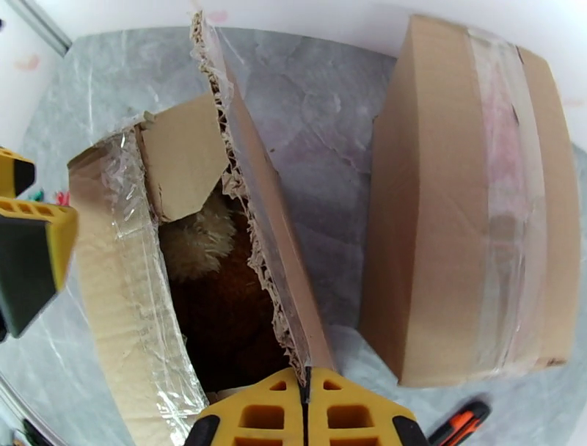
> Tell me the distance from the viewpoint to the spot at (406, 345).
~13 cm.
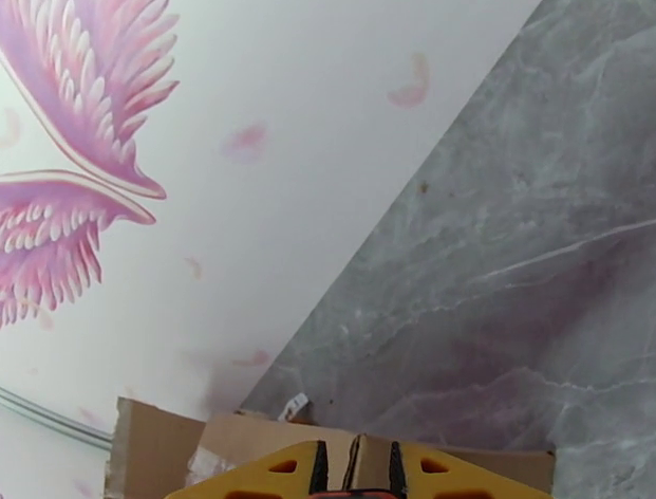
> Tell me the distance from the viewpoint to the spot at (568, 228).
~31 cm.
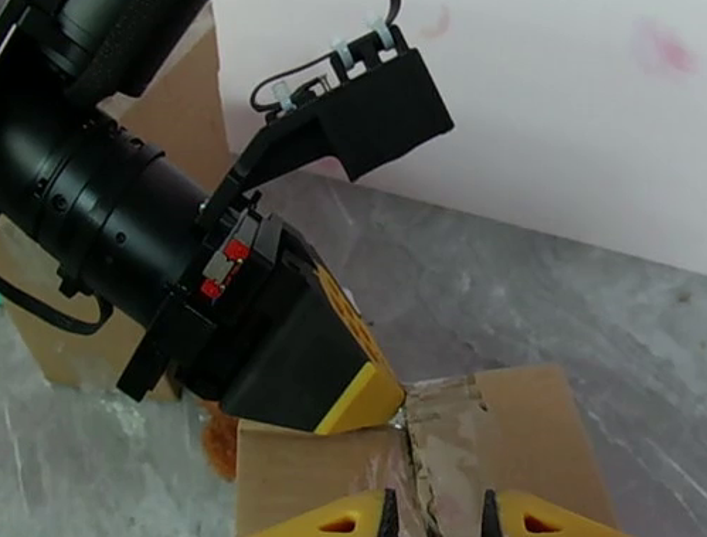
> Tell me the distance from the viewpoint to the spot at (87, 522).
~35 cm.
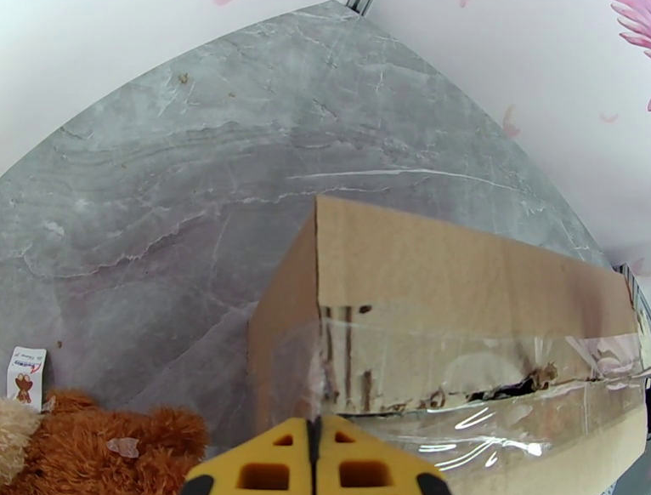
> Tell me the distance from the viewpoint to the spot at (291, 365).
~11 cm.
